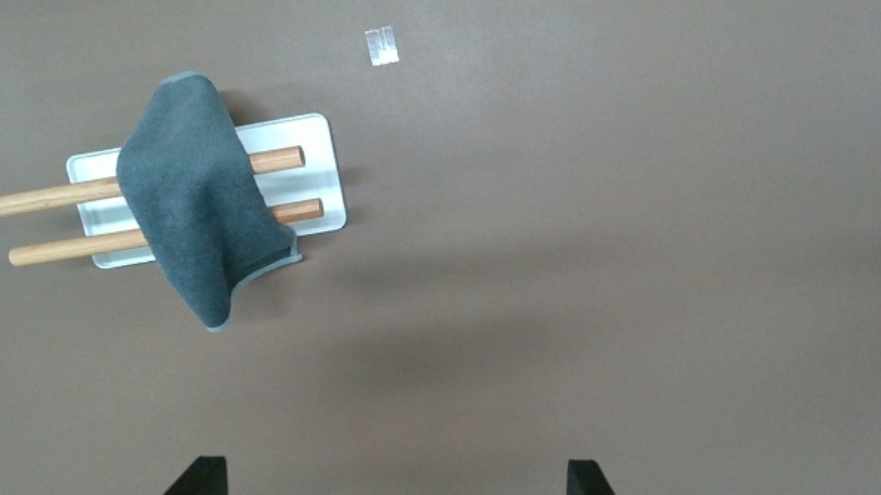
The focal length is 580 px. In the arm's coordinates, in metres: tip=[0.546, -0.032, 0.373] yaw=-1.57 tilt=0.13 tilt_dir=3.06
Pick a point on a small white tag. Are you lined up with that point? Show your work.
Small white tag: pixel (380, 39)
Spot straight below the gripper: (429, 230)
Gap right in the picture ≈ -0.039 m
Gap up in the picture ≈ 0.170 m
Picture right, in the arm's axes = (cos(yaw), sin(yaw)) = (cos(-1.57), sin(-1.57)) = (0.001, -1.000)
Picture up, in the arm's axes = (-sin(yaw), cos(yaw)) = (1.000, 0.001)
Move = gap right × picture right + gap up × picture up = -0.039 × (0.001, -1.000) + 0.170 × (1.000, 0.001) = (0.170, 0.039) m
Goal = tip + move = (0.546, -0.032) + (0.170, 0.039) = (0.716, 0.007) m
Distance to move = √(0.170² + 0.039²) = 0.174 m
Lined up (within 0.02 m)? 0.174 ≥ 0.02, so no
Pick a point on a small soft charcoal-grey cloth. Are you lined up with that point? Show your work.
Small soft charcoal-grey cloth: pixel (212, 231)
Spot straight below the gripper: (429, 230)
Gap right in the picture ≈ -0.150 m
Gap up in the picture ≈ 0.025 m
Picture right, in the arm's axes = (cos(yaw), sin(yaw)) = (cos(-1.57), sin(-1.57)) = (0.001, -1.000)
Picture up, in the arm's axes = (-sin(yaw), cos(yaw)) = (1.000, 0.001)
Move = gap right × picture right + gap up × picture up = -0.150 × (0.001, -1.000) + 0.025 × (1.000, 0.001) = (0.025, 0.150) m
Goal = tip + move = (0.546, -0.032) + (0.025, 0.150) = (0.571, 0.118) m
Distance to move = √(0.025² + 0.150²) = 0.152 m
Lined up (within 0.02 m)? 0.152 ≥ 0.02, so no
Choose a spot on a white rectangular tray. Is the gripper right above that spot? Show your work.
White rectangular tray: pixel (315, 180)
Spot straight below the gripper: (429, 230)
Gap right in the picture ≈ -0.102 m
Gap up in the picture ≈ 0.049 m
Picture right, in the arm's axes = (cos(yaw), sin(yaw)) = (cos(-1.57), sin(-1.57)) = (0.001, -1.000)
Picture up, in the arm's axes = (-sin(yaw), cos(yaw)) = (1.000, 0.001)
Move = gap right × picture right + gap up × picture up = -0.102 × (0.001, -1.000) + 0.049 × (1.000, 0.001) = (0.049, 0.102) m
Goal = tip + move = (0.546, -0.032) + (0.049, 0.102) = (0.595, 0.070) m
Distance to move = √(0.049² + 0.102²) = 0.113 m
Lined up (within 0.02 m)? 0.113 ≥ 0.02, so no
